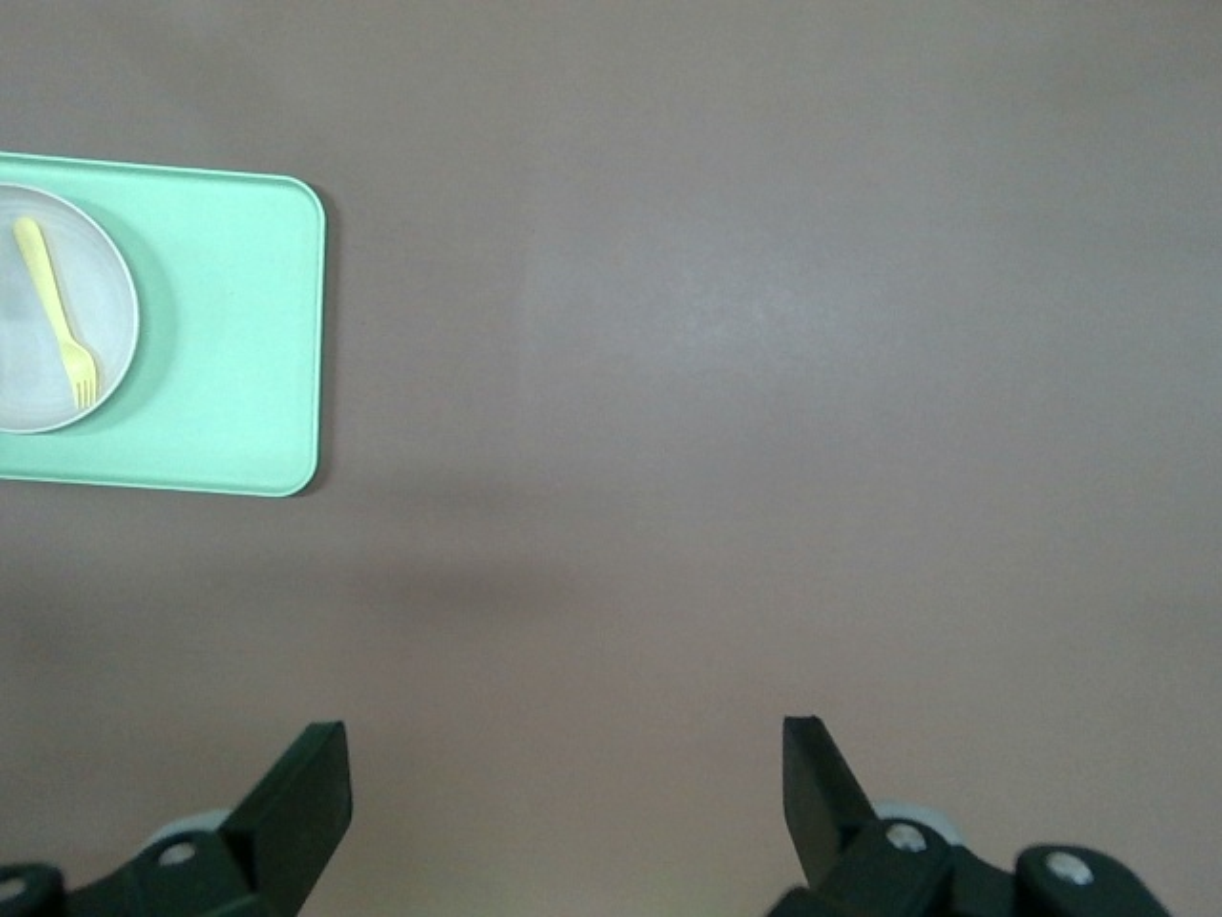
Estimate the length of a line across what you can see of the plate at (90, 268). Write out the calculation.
Actual size ≈ 17.8 cm
Edge pixels: (69, 203), (69, 423)
Apparent size = 423 − 203 = 220 px
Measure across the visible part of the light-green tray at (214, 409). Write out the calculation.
Actual size ≈ 26.6 cm
Edge pixels: (153, 486), (164, 167)
Apparent size = √((164 − 153)² + (486 − 167)²) = 319 px
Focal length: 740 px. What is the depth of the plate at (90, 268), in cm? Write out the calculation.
Distance = focal length × actual size / apparent size = 740 × 17.8 / 220 = 59.9 cm
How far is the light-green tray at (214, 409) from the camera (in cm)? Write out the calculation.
Distance = focal length × actual size / apparent size = 740 × 26.6 / 319 = 61.7 cm
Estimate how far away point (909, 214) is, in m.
0.620
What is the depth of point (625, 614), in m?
0.650
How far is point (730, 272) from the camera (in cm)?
62.2
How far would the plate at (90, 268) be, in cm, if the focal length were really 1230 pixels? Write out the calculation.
Distance = focal length × actual size / apparent size = 1230 × 17.8 / 220 = 99.5 cm
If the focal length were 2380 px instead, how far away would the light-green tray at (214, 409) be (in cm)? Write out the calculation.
Distance = focal length × actual size / apparent size = 2380 × 26.6 / 319 = 198.5 cm
